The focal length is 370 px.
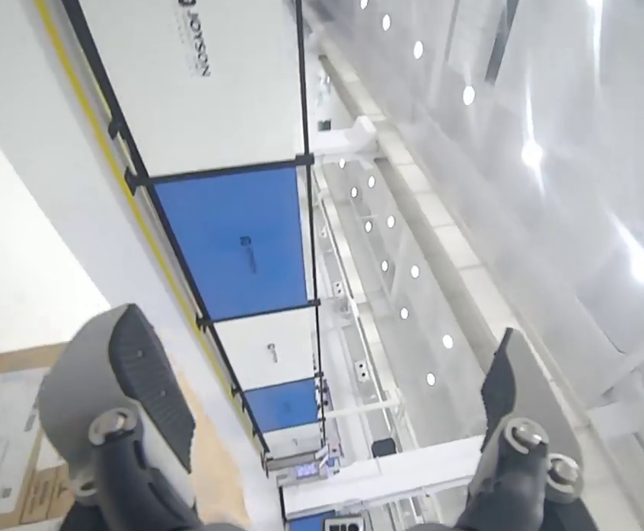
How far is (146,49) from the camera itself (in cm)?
192.8

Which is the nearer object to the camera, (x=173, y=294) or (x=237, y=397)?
(x=173, y=294)

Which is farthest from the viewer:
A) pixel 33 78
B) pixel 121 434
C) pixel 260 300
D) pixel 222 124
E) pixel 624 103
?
pixel 624 103

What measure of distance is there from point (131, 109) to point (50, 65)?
43.9 centimetres

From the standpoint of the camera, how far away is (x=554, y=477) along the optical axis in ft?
0.240

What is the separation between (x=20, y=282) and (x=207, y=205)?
2268mm

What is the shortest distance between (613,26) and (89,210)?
17.714ft

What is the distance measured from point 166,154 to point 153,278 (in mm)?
792

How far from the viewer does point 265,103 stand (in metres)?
2.190

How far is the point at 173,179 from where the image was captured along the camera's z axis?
239.8cm

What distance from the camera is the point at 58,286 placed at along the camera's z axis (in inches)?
17.17

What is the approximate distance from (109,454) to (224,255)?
2.875 m

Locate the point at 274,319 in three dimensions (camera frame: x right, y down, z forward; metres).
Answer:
(-0.446, 0.510, 3.429)

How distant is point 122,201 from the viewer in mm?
2189

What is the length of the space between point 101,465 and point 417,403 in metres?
7.327

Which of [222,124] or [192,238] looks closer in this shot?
[222,124]

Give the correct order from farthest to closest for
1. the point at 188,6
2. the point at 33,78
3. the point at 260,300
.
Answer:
the point at 260,300, the point at 188,6, the point at 33,78

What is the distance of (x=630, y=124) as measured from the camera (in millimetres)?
4010

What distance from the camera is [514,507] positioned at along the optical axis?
0.208ft

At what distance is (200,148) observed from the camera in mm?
2295

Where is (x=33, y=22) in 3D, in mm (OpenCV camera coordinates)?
(-1221, -1027, 1591)

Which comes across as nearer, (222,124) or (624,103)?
(222,124)

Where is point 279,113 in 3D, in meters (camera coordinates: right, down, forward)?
(-0.246, -0.877, 2.240)
